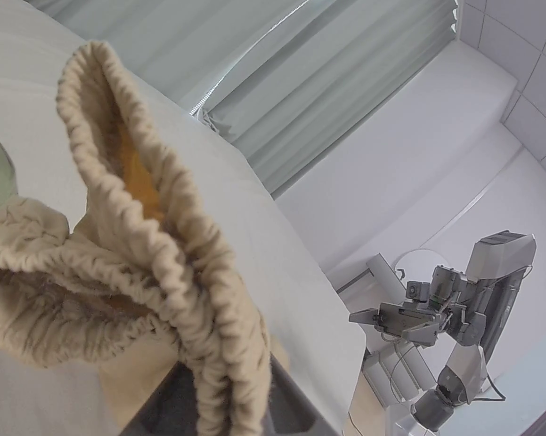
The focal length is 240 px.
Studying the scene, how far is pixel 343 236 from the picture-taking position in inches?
88.35

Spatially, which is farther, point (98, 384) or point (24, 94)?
point (24, 94)

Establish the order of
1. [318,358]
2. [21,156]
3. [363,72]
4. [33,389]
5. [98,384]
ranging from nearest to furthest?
1. [33,389]
2. [98,384]
3. [21,156]
4. [318,358]
5. [363,72]

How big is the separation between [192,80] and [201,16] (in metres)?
0.340

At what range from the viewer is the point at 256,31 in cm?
109.3

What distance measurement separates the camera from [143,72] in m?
0.961

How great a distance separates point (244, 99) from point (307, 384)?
1.445m

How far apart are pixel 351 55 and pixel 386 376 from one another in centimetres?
273.5

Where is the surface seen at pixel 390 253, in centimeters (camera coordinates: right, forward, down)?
(127.7, 257.9, 38.1)

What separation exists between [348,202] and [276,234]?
4.775ft

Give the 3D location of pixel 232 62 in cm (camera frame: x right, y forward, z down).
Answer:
(-18.8, 118.0, -85.1)

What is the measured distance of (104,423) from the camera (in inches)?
5.11

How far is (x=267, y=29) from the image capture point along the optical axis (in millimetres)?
1116

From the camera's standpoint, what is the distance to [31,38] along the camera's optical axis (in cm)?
32.7

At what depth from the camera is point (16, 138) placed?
0.197 m

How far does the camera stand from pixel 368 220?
2193 mm

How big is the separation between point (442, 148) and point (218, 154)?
81.52 inches

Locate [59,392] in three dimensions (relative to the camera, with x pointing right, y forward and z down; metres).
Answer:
(-0.156, 0.116, 0.140)

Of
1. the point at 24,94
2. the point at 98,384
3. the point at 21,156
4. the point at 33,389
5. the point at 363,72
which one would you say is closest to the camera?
the point at 33,389

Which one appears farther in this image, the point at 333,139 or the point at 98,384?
the point at 333,139

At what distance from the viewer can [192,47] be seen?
99.8 centimetres

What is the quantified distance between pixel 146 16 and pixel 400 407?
1563 millimetres

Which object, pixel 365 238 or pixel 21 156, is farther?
pixel 365 238
